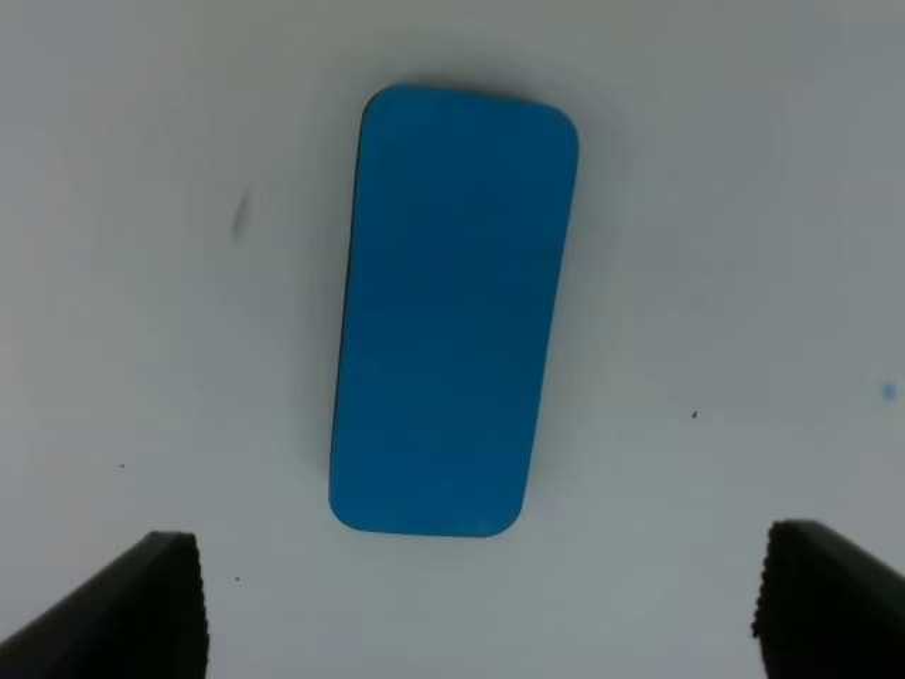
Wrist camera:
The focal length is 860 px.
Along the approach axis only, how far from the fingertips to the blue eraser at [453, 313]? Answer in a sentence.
In the gripper's forward direction, the gap from the tips to the blue eraser at [453, 313] measures 8.2 cm.
